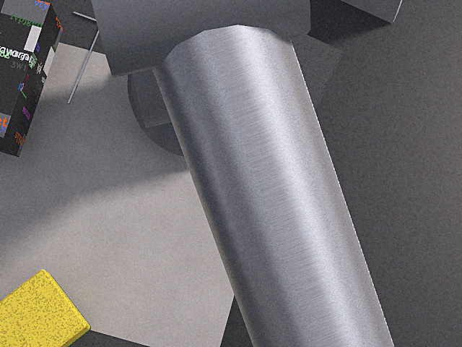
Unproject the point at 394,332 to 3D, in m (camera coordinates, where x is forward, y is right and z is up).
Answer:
(1.695, 0.228, -0.222)

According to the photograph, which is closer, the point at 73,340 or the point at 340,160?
the point at 73,340

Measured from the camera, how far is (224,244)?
0.659 meters

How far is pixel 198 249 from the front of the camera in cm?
111.4

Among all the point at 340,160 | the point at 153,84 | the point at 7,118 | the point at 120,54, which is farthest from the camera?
the point at 340,160

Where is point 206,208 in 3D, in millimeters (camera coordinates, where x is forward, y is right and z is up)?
(665, -14, -19)

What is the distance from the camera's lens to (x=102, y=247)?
1115 millimetres

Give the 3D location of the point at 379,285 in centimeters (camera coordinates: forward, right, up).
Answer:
(170.9, 20.9, -15.8)

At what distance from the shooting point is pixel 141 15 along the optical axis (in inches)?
23.84

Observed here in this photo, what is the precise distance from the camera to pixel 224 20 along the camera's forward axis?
61.5 cm

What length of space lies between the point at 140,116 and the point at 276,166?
0.484 meters

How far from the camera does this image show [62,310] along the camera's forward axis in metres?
1.067

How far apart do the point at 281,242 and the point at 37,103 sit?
0.551 m

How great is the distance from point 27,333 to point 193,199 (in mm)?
194

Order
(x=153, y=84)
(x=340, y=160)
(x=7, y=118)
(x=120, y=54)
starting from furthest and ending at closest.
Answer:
(x=340, y=160), (x=7, y=118), (x=153, y=84), (x=120, y=54)

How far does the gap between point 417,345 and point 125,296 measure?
27.43 inches

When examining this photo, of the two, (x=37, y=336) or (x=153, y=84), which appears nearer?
(x=153, y=84)

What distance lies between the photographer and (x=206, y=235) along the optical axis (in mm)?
1116

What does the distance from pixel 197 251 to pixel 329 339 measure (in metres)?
0.467

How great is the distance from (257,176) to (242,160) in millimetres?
11

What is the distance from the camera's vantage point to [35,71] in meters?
1.099

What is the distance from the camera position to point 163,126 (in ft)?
3.614
